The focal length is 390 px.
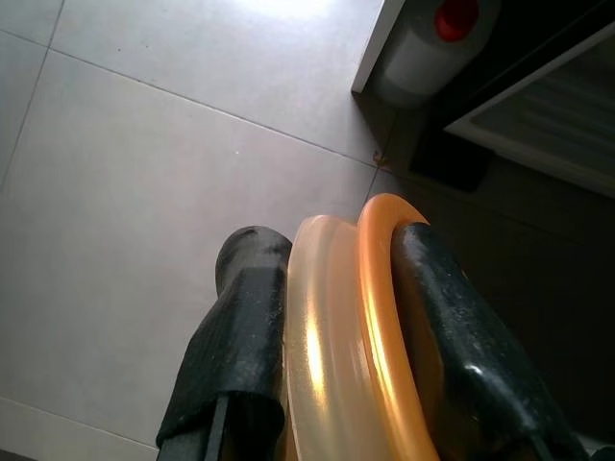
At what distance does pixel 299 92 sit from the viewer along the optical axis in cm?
65.0

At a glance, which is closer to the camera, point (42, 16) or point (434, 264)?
point (434, 264)

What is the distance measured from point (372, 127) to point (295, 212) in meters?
0.194

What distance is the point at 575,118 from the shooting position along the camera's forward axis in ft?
1.777

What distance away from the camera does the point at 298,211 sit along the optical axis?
2.161ft

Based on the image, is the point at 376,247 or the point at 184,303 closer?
the point at 376,247

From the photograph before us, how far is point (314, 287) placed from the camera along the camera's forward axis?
7.2 centimetres

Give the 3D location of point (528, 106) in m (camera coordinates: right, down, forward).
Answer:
(0.304, -0.175, 0.539)

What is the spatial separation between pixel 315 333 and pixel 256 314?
11 millimetres

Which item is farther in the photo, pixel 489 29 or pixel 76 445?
pixel 76 445

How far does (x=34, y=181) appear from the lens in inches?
24.91

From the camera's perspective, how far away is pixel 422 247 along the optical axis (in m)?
0.077

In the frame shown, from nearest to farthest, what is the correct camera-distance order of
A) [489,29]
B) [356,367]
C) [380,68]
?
[356,367], [489,29], [380,68]

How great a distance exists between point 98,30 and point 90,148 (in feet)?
0.640

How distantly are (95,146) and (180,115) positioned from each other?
0.491ft

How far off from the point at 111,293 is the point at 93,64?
1.252 feet

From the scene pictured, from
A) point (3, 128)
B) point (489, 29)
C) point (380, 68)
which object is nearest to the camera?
point (489, 29)

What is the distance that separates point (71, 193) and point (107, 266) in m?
0.135

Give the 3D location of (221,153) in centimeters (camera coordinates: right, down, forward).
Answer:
(-15.0, -13.1, 65.2)

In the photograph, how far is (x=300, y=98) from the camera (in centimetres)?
65.0

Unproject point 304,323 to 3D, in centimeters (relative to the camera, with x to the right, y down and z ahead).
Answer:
(-0.1, 1.6, 6.7)

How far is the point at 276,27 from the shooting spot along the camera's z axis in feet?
2.112

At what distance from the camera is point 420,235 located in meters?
0.081
